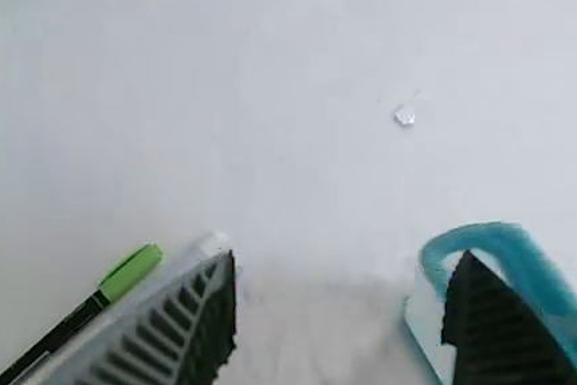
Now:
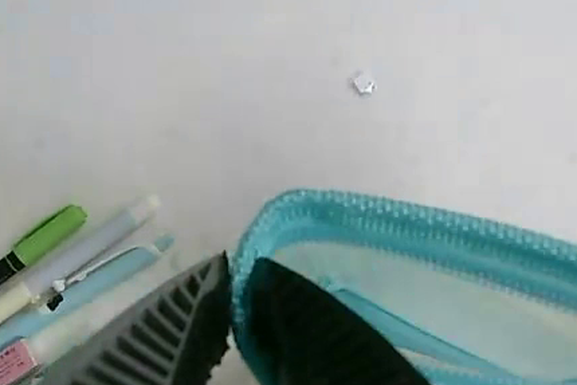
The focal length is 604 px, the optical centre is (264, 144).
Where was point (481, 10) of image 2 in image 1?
[507, 40]
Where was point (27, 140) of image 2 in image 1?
[105, 191]
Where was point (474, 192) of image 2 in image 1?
[523, 206]
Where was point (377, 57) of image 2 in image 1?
[414, 91]
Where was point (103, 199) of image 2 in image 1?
[176, 238]
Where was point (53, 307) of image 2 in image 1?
hidden
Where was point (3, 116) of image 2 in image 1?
[83, 172]
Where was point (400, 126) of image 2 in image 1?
[443, 151]
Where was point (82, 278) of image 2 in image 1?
hidden
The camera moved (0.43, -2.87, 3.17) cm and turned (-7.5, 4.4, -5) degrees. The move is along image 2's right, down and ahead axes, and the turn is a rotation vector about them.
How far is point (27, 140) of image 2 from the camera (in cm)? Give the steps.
Same point in image 1: (105, 191)
Lens distortion: small
With the camera's turn undone = (105, 191) rotated by (7.5, -4.4, 5) degrees = (54, 96)
Parallax in y = 96 − 140 = -44 px
Pixels from centre = 96 − 144 = -48 px
Depth = (focal length × move down − pixels from centre × move ahead) / parallax = (604 × (-2.87) − (-48) × 3.17) / (-44) = (-1733.48 − (-152.16)) / (-44) = -1581.32 / (-44) = 35.9 cm
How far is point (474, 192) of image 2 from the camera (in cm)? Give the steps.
Same point in image 1: (523, 206)
Lens distortion: small
With the camera's turn undone = (523, 206) rotated by (7.5, -4.4, 5) degrees = (465, 146)
Parallax in y = 146 − 192 = -46 px
Pixels from centre = 146 − 144 = 2 px
Depth = (focal length × move down − pixels from centre × move ahead) / parallax = (604 × (-2.87) − 2 × 3.17) / (-46) = (-1733.48 − 6.34) / (-46) = -1739.82 / (-46) = 37.8 cm
